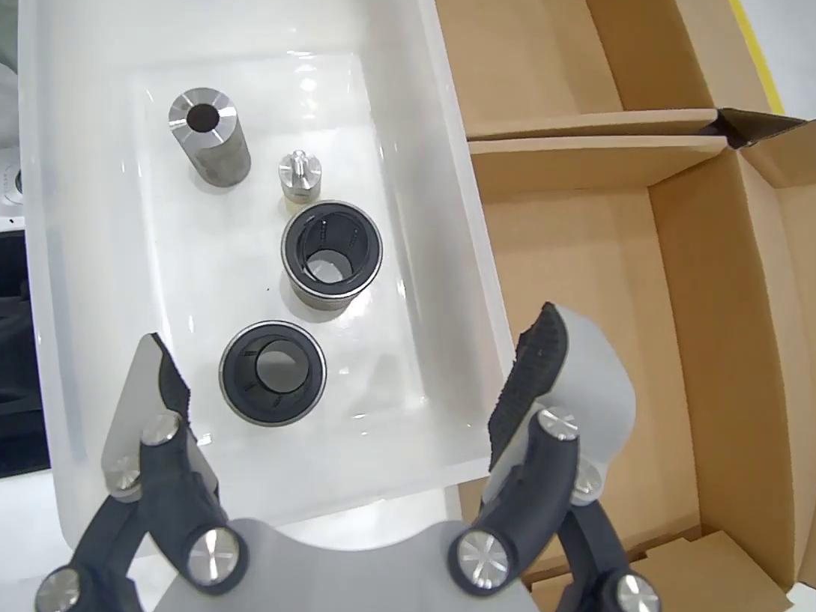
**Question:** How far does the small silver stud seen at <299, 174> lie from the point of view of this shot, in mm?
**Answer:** The distance between the lens and the small silver stud seen at <299, 174> is 202 millimetres.

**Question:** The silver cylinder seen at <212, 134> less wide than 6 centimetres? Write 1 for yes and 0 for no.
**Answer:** 1

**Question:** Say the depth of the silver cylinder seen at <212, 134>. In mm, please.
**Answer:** The silver cylinder seen at <212, 134> is at a depth of 199 millimetres.

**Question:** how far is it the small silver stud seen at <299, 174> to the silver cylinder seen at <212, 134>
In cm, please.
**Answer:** The distance from the small silver stud seen at <299, 174> to the silver cylinder seen at <212, 134> is 5 centimetres.

